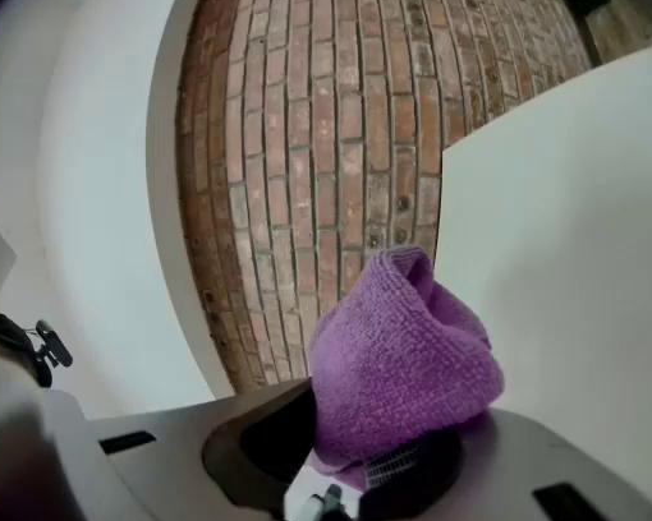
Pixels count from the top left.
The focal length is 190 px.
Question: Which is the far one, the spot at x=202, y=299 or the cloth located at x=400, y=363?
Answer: the spot at x=202, y=299

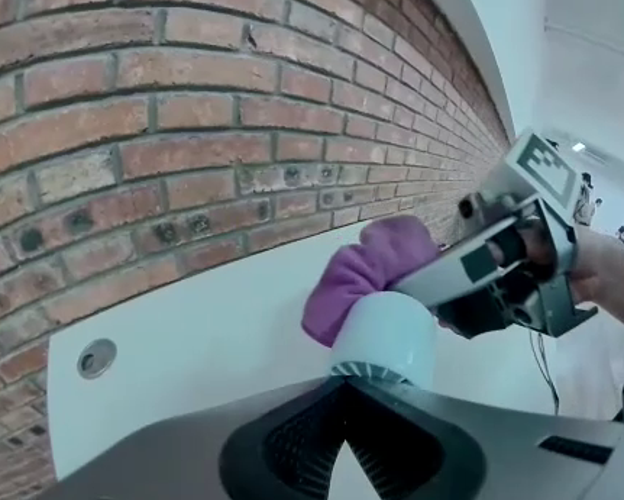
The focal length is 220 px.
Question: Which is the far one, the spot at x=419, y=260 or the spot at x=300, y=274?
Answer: the spot at x=300, y=274

